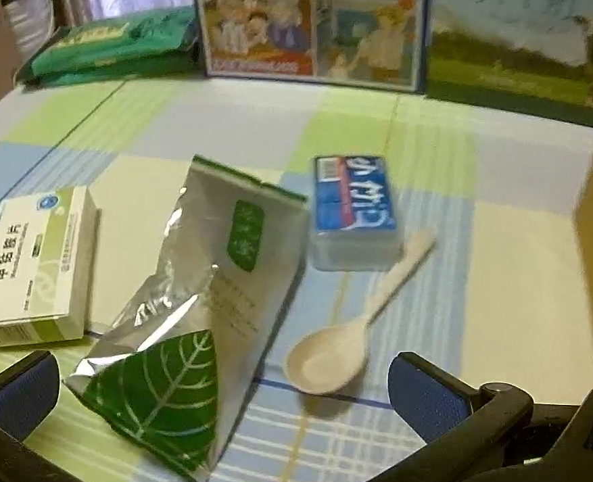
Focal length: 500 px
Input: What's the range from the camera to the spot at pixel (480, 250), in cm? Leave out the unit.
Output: 32.4
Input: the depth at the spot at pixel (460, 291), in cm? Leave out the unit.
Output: 29.9
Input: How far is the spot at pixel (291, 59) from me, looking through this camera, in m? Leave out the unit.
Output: 0.472
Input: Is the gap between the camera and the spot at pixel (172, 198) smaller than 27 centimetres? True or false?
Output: false
